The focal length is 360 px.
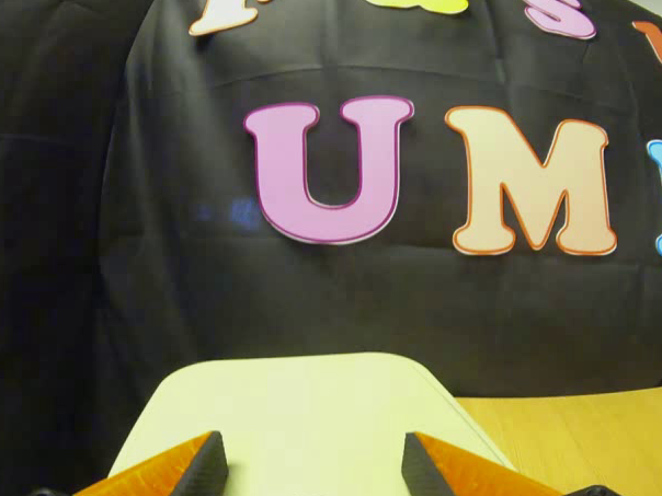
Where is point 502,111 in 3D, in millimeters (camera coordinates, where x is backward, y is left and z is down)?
(-473, -270, -254)

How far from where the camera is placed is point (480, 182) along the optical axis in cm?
48.1

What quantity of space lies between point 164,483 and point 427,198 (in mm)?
502

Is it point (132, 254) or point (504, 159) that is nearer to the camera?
point (504, 159)

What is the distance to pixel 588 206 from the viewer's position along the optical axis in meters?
0.445

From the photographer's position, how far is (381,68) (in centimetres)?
50.0

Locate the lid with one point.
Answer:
(310, 414)

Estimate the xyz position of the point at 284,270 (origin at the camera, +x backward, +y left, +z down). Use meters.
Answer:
(-0.583, 0.078, 0.043)

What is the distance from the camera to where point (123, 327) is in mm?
661

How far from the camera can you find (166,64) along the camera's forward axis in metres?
0.562

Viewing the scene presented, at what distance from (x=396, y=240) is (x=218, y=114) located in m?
0.393

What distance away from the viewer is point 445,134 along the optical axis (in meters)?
0.490

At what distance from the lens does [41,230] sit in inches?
18.15

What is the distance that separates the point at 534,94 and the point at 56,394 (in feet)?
3.474

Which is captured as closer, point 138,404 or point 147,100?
point 147,100

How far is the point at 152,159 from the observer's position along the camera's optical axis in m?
0.607

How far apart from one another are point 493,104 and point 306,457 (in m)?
0.575
